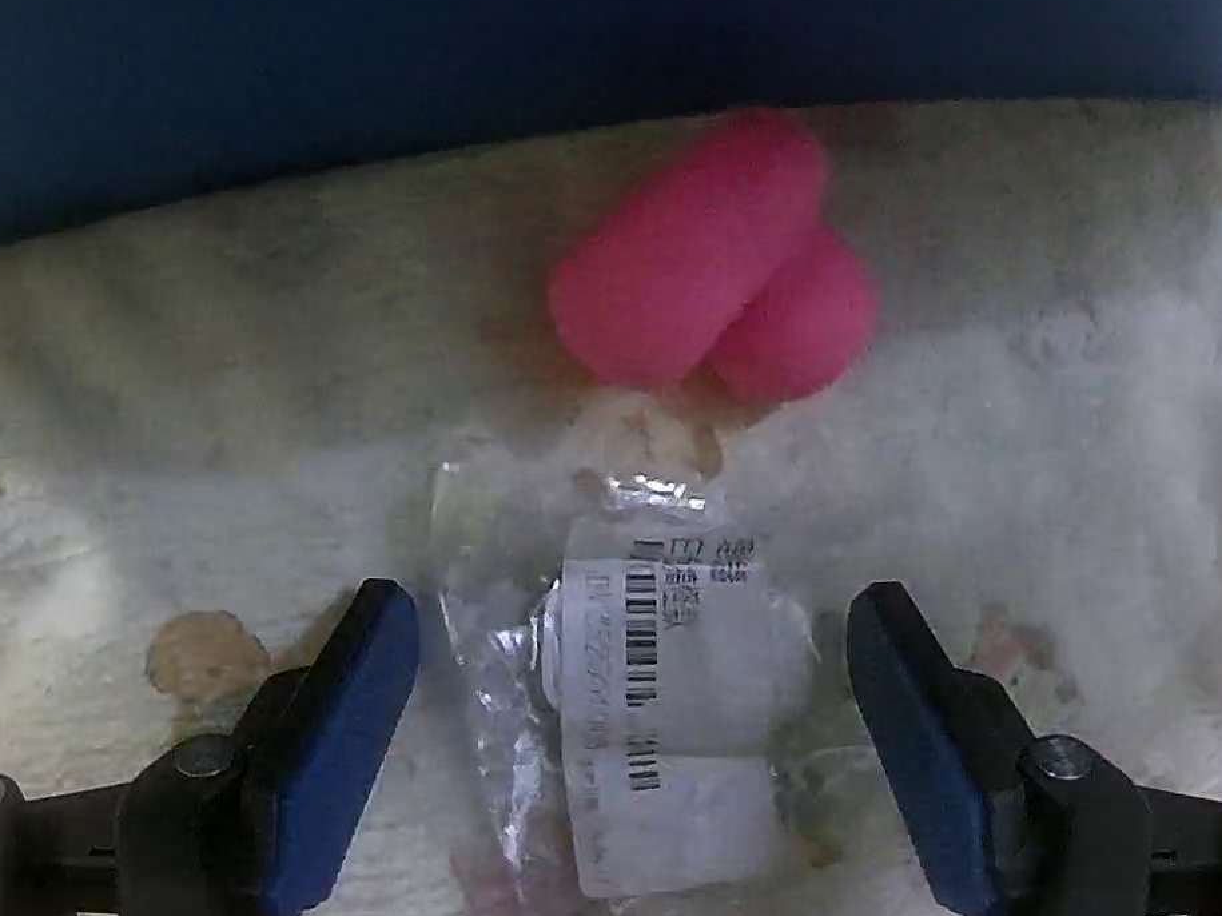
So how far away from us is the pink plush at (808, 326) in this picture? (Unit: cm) ~11.6cm.
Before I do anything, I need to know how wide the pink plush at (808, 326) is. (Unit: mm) ~28mm.
